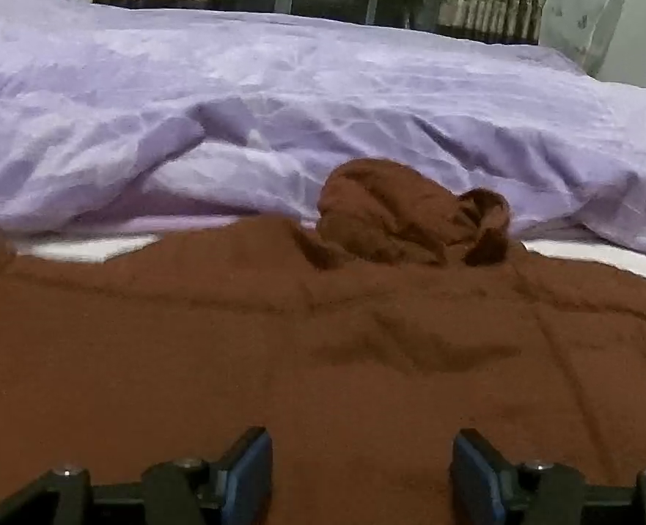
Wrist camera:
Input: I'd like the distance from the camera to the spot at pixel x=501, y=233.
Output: 13.1 inches.
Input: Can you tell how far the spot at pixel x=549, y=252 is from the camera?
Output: 16.9 inches.
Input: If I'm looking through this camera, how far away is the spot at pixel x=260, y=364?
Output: 8.0 inches.
